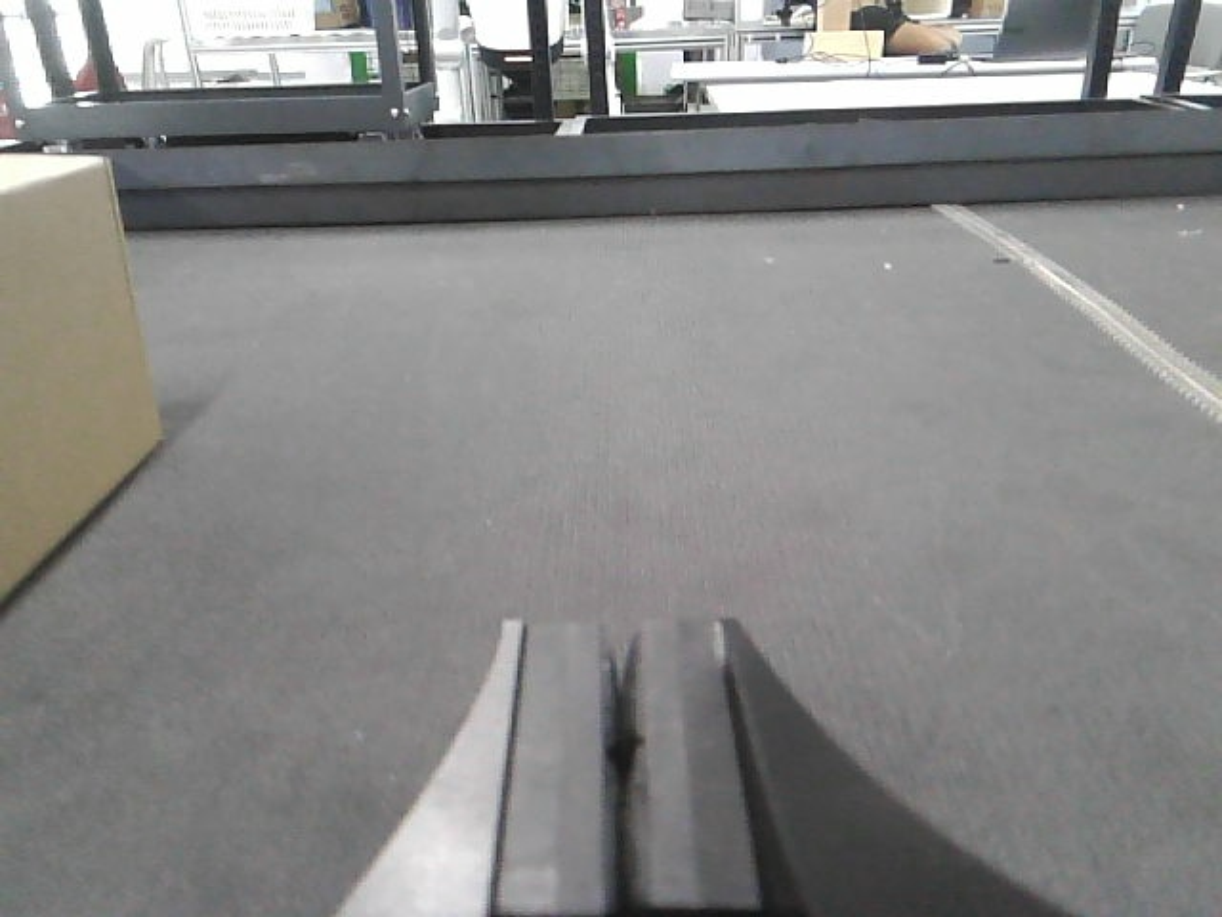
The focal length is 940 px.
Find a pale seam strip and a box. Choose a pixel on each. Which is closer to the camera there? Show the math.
Pale seam strip: at (1108, 318), depth ≈ 63.1 cm
Box: at (67, 354), depth ≈ 41.9 cm
Comparison: 41.9 < 63.1
Closer: box
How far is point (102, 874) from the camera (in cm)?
26.6
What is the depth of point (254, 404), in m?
0.57
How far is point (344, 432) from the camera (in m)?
0.53
